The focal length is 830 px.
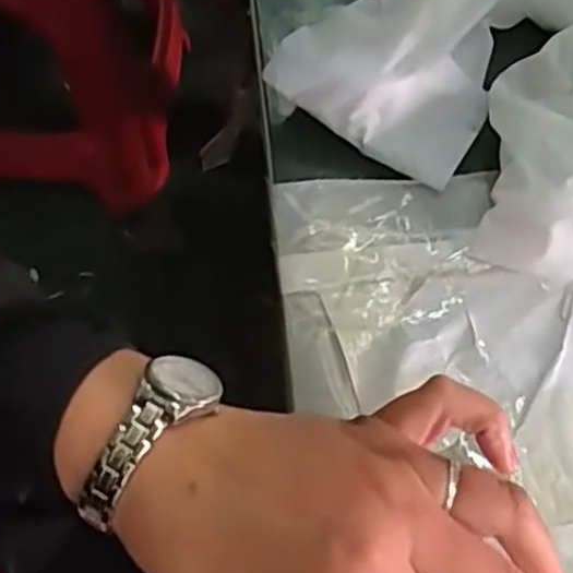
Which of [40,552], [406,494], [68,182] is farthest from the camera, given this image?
[68,182]

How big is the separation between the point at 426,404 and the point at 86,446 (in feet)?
0.39

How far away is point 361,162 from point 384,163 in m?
0.01

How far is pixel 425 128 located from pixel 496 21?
0.09 m

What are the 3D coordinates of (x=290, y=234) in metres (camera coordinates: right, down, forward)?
(0.002, -0.025, 0.392)

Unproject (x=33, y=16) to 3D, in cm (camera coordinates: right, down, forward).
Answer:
(-41.4, -44.2, 135.3)

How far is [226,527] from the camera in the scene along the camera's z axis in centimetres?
26.3

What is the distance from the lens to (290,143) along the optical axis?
1.405 ft

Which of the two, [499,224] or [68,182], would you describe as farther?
[68,182]

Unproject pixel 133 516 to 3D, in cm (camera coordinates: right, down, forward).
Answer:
(-5.0, 7.5, 27.6)

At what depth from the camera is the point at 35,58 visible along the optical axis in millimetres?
1443

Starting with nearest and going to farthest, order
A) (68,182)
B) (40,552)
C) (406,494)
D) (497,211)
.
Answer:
1. (406,494)
2. (40,552)
3. (497,211)
4. (68,182)

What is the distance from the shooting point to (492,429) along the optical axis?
0.30m

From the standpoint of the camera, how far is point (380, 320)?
374 mm

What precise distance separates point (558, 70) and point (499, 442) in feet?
0.67

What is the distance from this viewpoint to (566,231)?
36.9cm

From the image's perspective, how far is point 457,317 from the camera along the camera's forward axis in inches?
14.64

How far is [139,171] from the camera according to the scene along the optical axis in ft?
4.01

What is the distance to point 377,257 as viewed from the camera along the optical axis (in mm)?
388

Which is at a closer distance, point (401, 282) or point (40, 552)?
point (40, 552)

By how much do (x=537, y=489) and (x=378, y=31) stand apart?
220 millimetres

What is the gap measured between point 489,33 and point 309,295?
0.582 feet

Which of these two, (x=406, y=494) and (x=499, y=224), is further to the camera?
(x=499, y=224)
